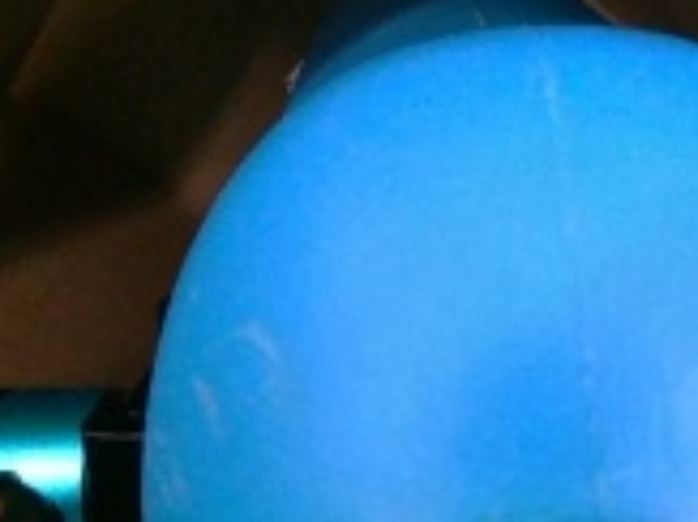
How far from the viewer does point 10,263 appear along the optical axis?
149 mm

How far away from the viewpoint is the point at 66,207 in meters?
0.178

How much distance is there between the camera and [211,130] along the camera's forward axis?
216 mm

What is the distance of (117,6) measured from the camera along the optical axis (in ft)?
0.677

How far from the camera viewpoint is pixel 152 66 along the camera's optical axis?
0.211m

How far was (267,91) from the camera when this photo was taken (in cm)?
21.2

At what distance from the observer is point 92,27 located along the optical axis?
0.208 metres

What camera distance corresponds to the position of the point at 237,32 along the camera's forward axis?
0.208 meters

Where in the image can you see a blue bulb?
[550, 365]

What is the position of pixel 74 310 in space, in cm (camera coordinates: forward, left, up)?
(15.0, 4.3, -0.8)
